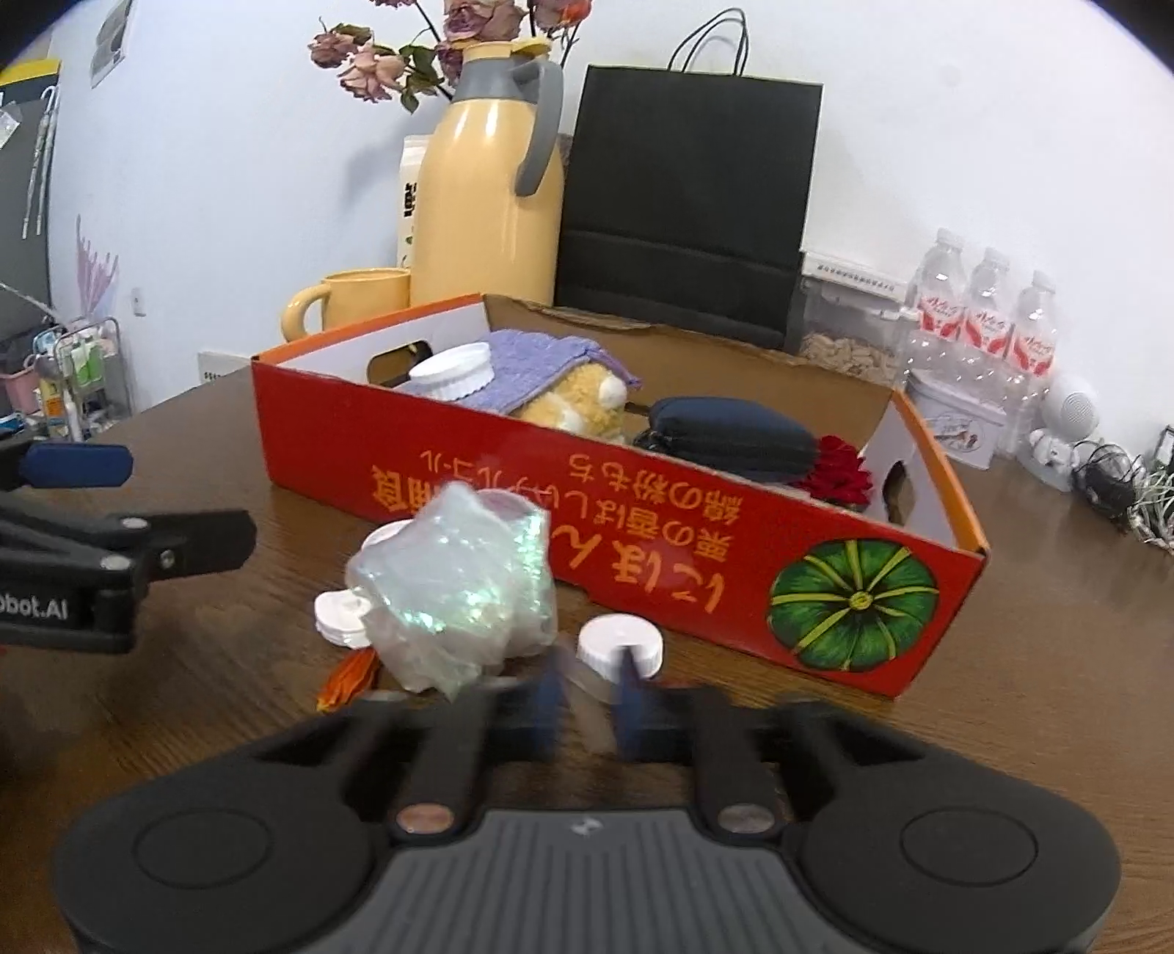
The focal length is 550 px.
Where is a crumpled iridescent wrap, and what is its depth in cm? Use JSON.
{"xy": [456, 588], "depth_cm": 13.8}
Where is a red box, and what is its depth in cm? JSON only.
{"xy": [520, 458], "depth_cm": 18.9}
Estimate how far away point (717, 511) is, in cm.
17.0
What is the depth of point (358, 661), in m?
0.165
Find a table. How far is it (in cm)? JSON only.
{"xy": [1028, 661], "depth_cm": 20.4}
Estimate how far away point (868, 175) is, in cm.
45.4
